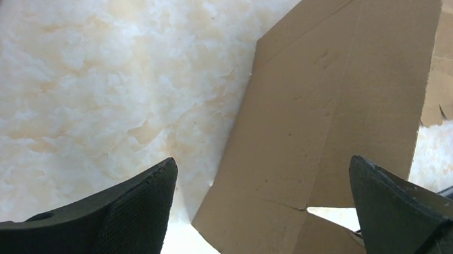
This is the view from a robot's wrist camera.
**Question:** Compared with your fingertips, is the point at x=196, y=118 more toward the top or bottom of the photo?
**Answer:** Top.

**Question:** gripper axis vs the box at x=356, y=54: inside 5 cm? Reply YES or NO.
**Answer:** NO.

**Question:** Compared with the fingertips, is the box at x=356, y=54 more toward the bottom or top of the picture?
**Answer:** Top.

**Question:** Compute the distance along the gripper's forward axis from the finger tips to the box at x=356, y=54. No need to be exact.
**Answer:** 9 cm.

